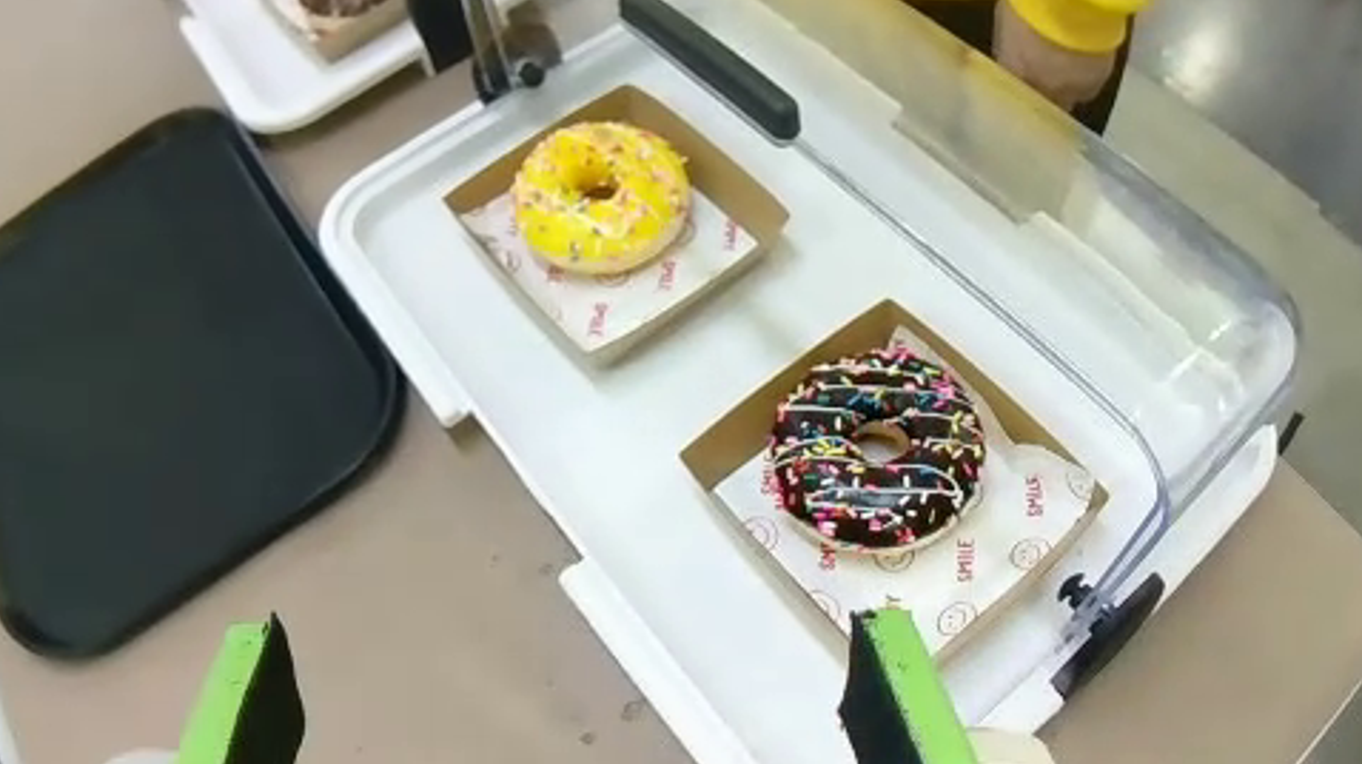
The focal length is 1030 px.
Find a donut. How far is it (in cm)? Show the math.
Position in the image: (904, 403)
Edges: (770, 450), (984, 450)
Size in the image = 984 − 770 = 214 px
True size ≈ 9.2 cm
Depth = focal length × true size / size in the image = 1030 × 9.2 / 214 = 44.3 cm
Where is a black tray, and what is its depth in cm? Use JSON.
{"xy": [163, 377], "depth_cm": 55.2}
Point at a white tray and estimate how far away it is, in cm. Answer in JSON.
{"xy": [739, 668], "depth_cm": 41.6}
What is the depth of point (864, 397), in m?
0.44
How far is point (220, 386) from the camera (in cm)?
54.2
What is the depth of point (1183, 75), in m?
1.78
